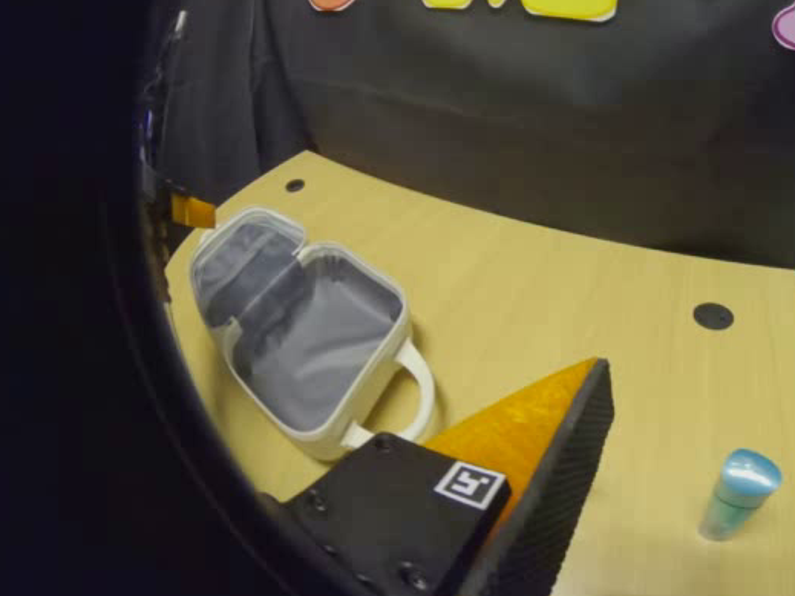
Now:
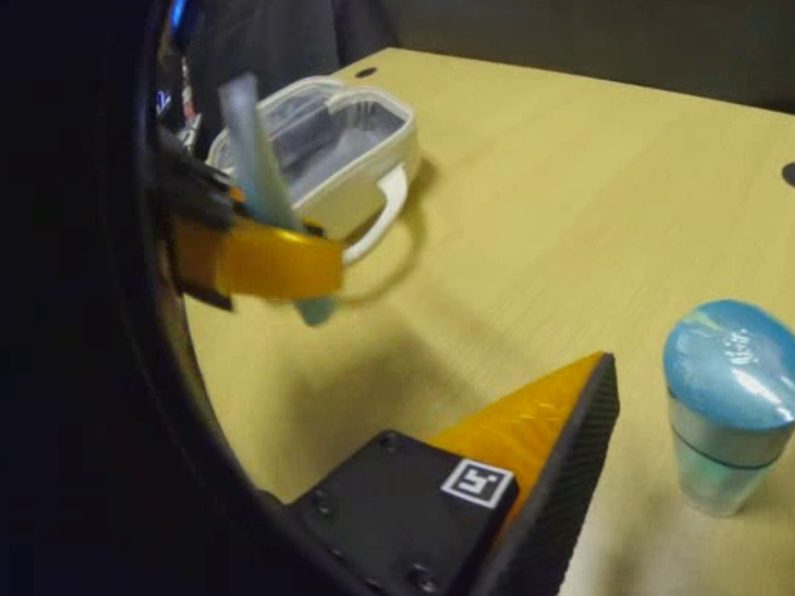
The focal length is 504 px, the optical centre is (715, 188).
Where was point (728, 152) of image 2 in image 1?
[645, 297]
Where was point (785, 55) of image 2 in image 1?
[683, 209]
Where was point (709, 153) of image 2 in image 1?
[634, 304]
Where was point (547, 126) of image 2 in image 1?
[489, 278]
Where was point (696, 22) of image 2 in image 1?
[608, 179]
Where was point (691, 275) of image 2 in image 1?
[653, 414]
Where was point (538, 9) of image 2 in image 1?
[459, 152]
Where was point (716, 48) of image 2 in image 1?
[624, 201]
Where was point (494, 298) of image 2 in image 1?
hidden
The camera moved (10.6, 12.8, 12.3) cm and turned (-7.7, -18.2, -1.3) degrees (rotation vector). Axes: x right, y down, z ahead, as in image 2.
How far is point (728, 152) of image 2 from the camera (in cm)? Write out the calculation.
Match in image 1: (645, 297)
Lens distortion: too large to triangulate
Depth by eye ≈ 54.9 cm
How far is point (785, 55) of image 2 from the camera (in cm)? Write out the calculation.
Match in image 1: (683, 209)
Lens distortion: too large to triangulate
Depth by eye ≈ 62.4 cm
